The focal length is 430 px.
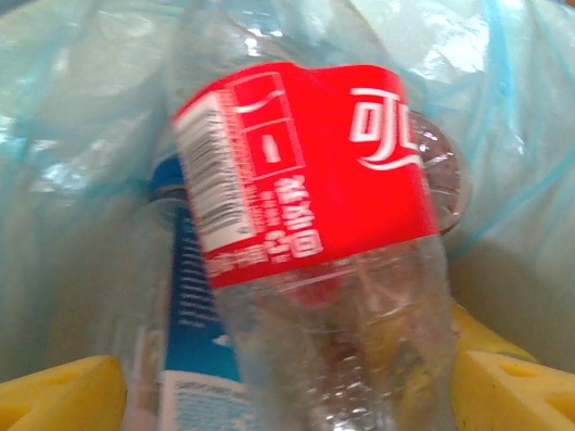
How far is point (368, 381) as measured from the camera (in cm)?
9.3

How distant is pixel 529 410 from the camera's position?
0.215ft

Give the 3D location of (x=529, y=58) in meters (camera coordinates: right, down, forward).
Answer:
(0.083, -0.054, 0.147)

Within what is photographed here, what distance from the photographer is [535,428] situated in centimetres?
6.4

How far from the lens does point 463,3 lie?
0.477 feet

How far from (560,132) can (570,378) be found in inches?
4.22

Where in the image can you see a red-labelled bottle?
[304,170]

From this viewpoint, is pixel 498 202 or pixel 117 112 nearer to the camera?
pixel 117 112

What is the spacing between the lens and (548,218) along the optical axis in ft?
0.545

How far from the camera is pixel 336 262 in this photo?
0.092 meters

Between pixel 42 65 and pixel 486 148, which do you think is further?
pixel 486 148

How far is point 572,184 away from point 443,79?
0.197 ft

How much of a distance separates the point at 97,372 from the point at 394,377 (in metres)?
0.061

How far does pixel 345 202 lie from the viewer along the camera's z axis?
9.3cm

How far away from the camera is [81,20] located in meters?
0.130

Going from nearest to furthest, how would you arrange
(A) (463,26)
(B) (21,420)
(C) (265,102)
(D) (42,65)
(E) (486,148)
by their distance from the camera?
(B) (21,420) < (C) (265,102) < (D) (42,65) < (A) (463,26) < (E) (486,148)

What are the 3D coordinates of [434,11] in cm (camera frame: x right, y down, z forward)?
(5.1, -7.1, 14.9)

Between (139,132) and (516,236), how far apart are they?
0.154 m
